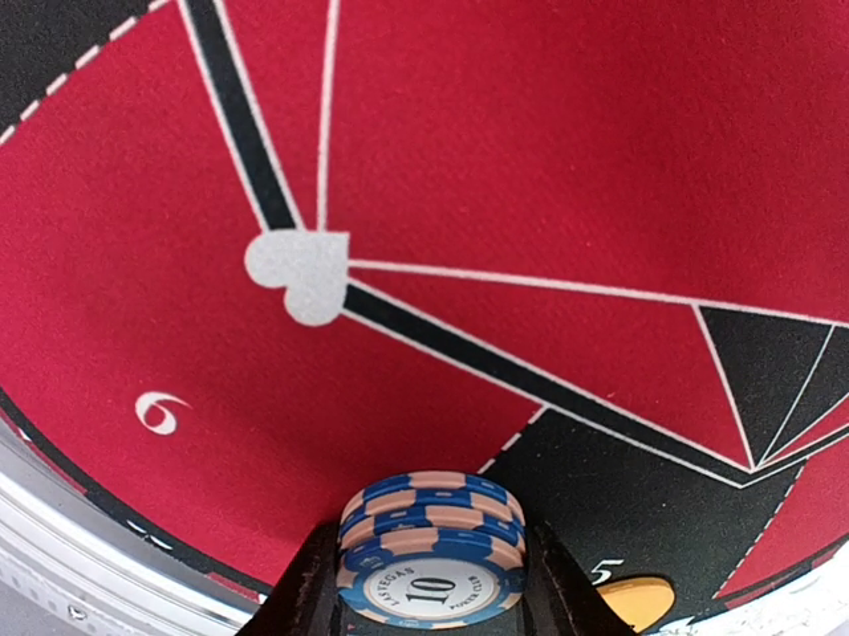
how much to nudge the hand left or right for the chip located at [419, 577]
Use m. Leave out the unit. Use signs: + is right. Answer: -0.003
